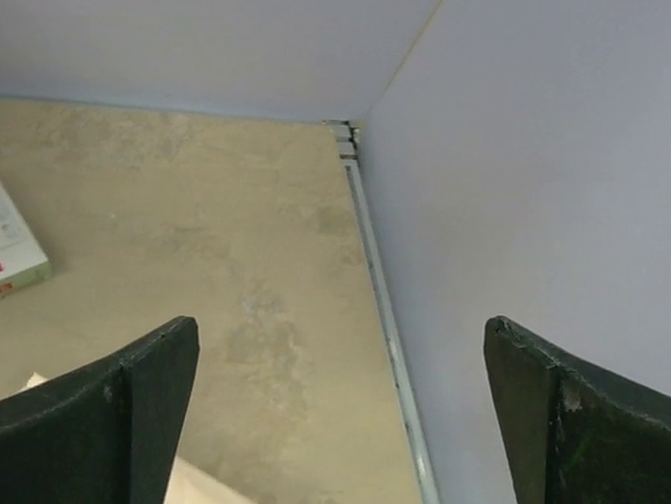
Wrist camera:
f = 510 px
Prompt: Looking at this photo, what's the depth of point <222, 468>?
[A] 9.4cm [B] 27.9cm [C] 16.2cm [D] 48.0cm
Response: D

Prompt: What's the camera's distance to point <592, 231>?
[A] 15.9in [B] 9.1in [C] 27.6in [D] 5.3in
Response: A

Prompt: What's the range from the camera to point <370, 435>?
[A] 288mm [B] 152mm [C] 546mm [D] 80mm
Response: C

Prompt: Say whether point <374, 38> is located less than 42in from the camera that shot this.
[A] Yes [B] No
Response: A

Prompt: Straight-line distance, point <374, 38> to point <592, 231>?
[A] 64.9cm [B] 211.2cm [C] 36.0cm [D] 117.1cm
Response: C

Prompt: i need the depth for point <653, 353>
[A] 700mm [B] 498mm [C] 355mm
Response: C

